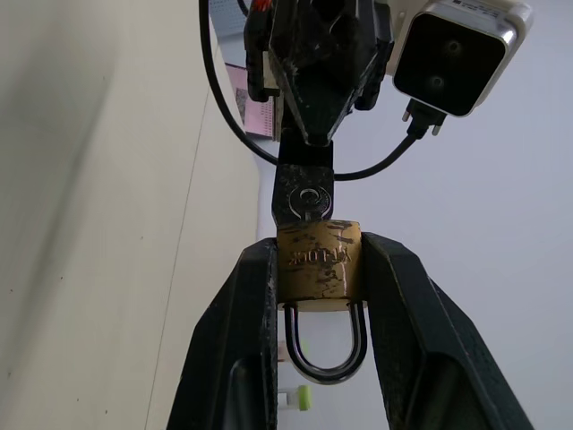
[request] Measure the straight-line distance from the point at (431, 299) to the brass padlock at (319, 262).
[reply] About 0.031 metres
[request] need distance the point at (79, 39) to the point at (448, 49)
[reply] About 0.265 metres
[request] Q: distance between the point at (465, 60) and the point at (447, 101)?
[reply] About 0.019 metres
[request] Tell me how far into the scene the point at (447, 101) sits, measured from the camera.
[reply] About 0.159 metres
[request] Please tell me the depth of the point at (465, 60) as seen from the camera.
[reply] About 0.143 metres
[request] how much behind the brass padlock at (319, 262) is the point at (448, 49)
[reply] About 0.053 metres
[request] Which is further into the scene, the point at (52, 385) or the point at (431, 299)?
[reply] The point at (52, 385)
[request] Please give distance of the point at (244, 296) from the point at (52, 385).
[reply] About 0.208 metres
